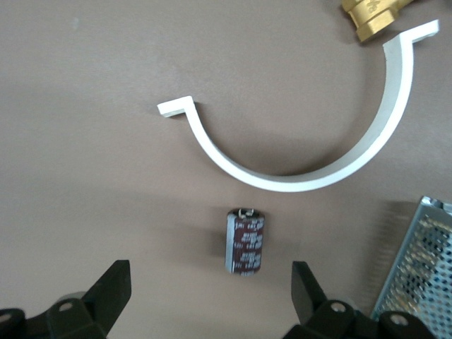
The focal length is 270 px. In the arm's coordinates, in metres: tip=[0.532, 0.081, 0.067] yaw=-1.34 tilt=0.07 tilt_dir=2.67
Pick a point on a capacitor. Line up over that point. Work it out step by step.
Capacitor: pixel (245, 222)
Where the gripper would land: (220, 231)
Gap right in the picture ≈ 0.021 m
Gap up in the picture ≈ 0.018 m
Picture right, in the arm's axes = (cos(yaw), sin(yaw)) = (cos(-1.34), sin(-1.34)) = (0.229, -0.973)
Picture up, in the arm's axes = (-sin(yaw), cos(yaw)) = (0.973, 0.229)
Move = gap right × picture right + gap up × picture up = 0.021 × (0.229, -0.973) + 0.018 × (0.973, 0.229) = (0.022, -0.016) m
Goal = tip + move = (0.532, 0.081) + (0.022, -0.016) = (0.554, 0.065) m
Distance to move = √(0.022² + (-0.016)²) = 0.027 m
Already lined up (within 0.02 m)? 0.027 ≥ 0.02, so no
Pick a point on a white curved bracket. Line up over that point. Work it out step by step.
White curved bracket: pixel (399, 47)
Where the gripper would land: (220, 231)
Gap right in the picture ≈ 0.127 m
Gap up in the picture ≈ 0.141 m
Picture right, in the arm's axes = (cos(yaw), sin(yaw)) = (cos(-1.34), sin(-1.34)) = (0.229, -0.973)
Picture up, in the arm's axes = (-sin(yaw), cos(yaw)) = (0.973, 0.229)
Move = gap right × picture right + gap up × picture up = 0.127 × (0.229, -0.973) + 0.141 × (0.973, 0.229) = (0.166, -0.091) m
Goal = tip + move = (0.532, 0.081) + (0.166, -0.091) = (0.698, -0.010) m
Distance to move = √(0.166² + (-0.091)²) = 0.189 m
Already lined up (within 0.02 m)? 0.189 ≥ 0.02, so no
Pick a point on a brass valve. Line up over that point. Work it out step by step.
Brass valve: pixel (371, 15)
Where the gripper would land: (220, 231)
Gap right in the picture ≈ 0.107 m
Gap up in the picture ≈ 0.162 m
Picture right, in the arm's axes = (cos(yaw), sin(yaw)) = (cos(-1.34), sin(-1.34)) = (0.229, -0.973)
Picture up, in the arm's axes = (-sin(yaw), cos(yaw)) = (0.973, 0.229)
Move = gap right × picture right + gap up × picture up = 0.107 × (0.229, -0.973) + 0.162 × (0.973, 0.229) = (0.182, -0.067) m
Goal = tip + move = (0.532, 0.081) + (0.182, -0.067) = (0.714, 0.014) m
Distance to move = √(0.182² + (-0.067)²) = 0.194 m
Already lined up (within 0.02 m)? 0.194 ≥ 0.02, so no
